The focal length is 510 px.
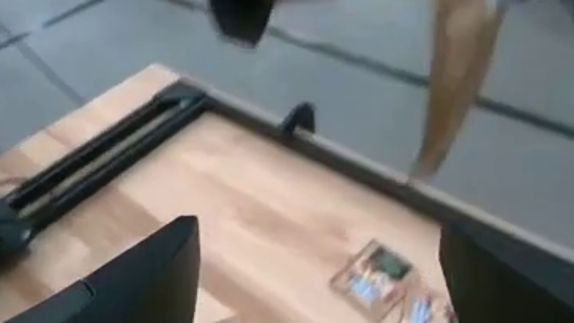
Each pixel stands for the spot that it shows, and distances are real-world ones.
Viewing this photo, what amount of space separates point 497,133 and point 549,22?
0.947 m

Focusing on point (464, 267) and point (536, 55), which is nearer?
point (464, 267)

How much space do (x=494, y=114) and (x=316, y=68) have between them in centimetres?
79.1

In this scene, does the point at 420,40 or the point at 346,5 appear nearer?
the point at 420,40

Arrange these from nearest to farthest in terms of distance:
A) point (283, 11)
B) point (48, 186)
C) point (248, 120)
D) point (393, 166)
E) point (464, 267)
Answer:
1. point (464, 267)
2. point (48, 186)
3. point (248, 120)
4. point (393, 166)
5. point (283, 11)

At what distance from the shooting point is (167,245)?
3.54 inches

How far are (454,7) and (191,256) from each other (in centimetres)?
10.3

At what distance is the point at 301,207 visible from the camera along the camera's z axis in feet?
2.039

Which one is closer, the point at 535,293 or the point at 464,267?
the point at 535,293

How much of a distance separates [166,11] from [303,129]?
240.9cm

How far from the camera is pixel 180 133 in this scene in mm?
738

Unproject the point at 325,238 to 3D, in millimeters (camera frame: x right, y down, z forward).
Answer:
(44, 87, 586)

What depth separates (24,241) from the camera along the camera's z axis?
576 mm

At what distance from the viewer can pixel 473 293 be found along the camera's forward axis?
0.094 metres

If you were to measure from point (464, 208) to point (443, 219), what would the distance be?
27mm

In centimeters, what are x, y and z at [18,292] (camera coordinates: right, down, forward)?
(-29.5, 14.3, 55.3)

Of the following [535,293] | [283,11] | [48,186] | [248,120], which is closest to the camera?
[535,293]

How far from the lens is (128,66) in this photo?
244.4cm

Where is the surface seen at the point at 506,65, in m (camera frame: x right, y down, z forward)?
(0.978, -0.429, 2.286)

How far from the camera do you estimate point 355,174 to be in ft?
2.118

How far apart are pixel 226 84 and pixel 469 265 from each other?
2.258 m

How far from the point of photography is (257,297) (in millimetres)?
536

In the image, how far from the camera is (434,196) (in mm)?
604
